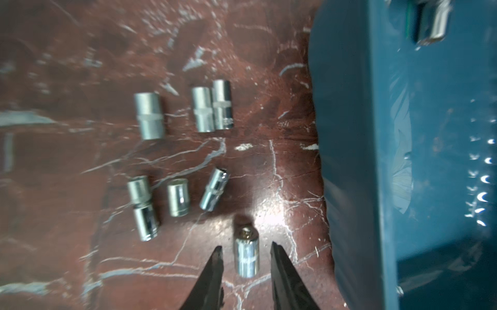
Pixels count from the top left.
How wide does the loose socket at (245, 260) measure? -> 1.7 cm
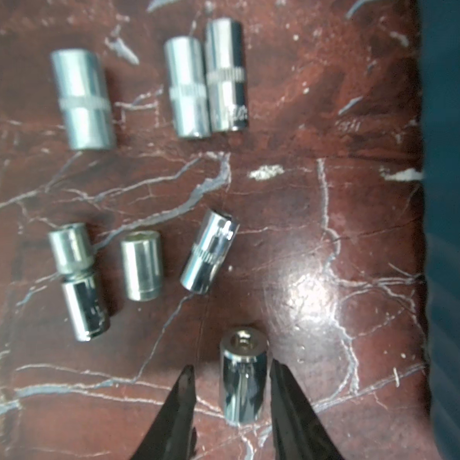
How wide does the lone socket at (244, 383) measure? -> 1.6 cm
